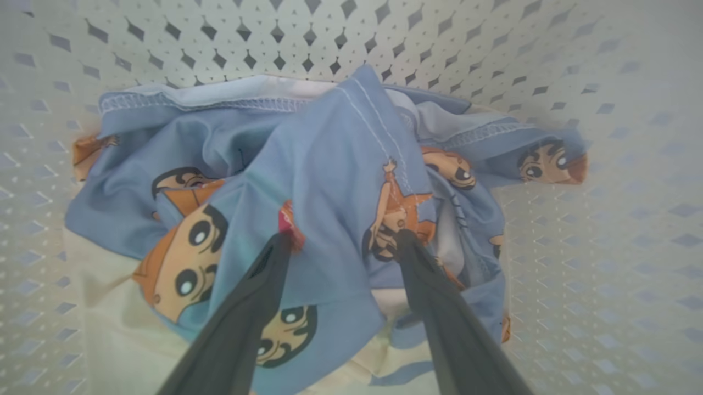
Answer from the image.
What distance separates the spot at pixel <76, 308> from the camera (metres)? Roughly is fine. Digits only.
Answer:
0.12
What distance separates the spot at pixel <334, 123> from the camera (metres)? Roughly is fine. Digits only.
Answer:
0.09
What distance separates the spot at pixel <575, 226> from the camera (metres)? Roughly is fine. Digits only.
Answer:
0.14
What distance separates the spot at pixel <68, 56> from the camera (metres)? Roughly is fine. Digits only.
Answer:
0.09
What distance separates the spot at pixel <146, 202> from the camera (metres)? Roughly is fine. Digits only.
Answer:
0.12
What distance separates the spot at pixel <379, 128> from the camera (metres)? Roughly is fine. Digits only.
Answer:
0.09
